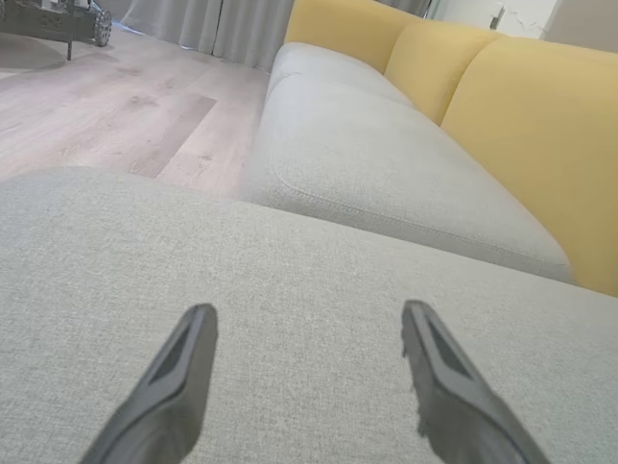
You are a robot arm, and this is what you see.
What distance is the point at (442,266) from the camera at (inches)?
Around 18.7 in.
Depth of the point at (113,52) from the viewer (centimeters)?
Around 252.7 cm.
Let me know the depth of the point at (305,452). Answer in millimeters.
Around 240 mm.
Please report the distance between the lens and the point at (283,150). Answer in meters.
Around 0.785 m.
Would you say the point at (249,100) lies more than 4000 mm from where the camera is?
Nope.
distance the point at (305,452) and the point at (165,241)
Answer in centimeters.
Around 21.2 cm.
